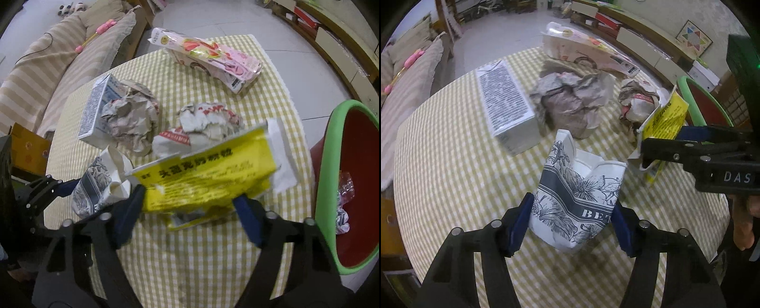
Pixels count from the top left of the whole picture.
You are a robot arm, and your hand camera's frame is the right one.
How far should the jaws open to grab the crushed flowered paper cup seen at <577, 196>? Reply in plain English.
roughly 5.6cm
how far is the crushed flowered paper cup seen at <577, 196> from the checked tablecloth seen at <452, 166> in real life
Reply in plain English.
It's about 14.9cm.
